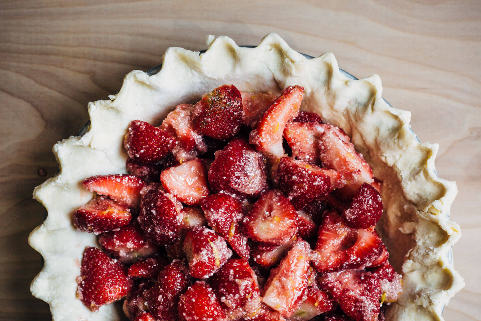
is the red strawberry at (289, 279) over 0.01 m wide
Yes.

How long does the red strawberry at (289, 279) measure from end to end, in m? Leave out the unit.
0.042

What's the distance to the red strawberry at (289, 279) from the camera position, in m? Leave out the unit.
0.255

